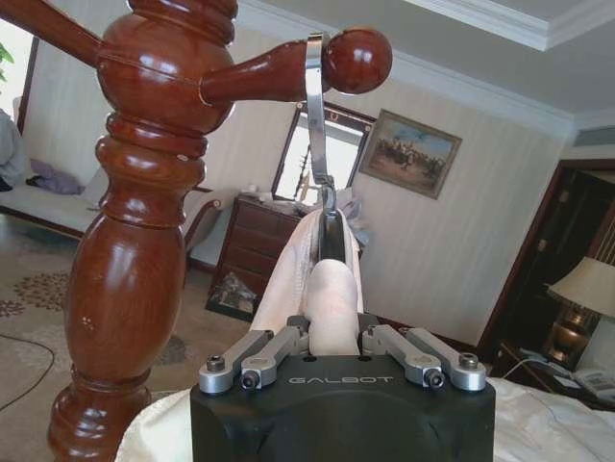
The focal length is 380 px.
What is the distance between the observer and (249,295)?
3108 millimetres

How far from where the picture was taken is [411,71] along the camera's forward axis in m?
3.264

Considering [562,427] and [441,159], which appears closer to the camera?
[562,427]

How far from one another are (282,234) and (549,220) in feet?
7.879

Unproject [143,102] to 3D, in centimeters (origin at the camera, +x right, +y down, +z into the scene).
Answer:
(-10.4, -8.4, 23.8)

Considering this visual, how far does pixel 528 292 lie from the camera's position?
3.456 meters

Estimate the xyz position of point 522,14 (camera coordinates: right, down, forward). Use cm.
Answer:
(131.1, -135.8, 231.3)

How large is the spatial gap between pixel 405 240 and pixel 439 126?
1.059 meters

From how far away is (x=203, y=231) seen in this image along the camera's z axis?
302.9 centimetres

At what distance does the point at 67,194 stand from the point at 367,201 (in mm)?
2587

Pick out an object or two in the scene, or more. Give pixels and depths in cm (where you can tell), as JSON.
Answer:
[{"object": "reddish wooden post", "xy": [143, 240], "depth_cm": 26.2}, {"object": "clothes hanger", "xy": [315, 115]}]

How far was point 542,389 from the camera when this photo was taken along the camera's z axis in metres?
2.080

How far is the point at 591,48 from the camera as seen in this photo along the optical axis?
2201mm

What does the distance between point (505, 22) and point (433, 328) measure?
2.623 metres

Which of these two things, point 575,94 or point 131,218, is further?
point 575,94

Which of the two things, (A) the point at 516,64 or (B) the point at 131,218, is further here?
(A) the point at 516,64

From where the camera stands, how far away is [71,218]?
2.845 m

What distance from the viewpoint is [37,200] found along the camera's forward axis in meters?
2.865
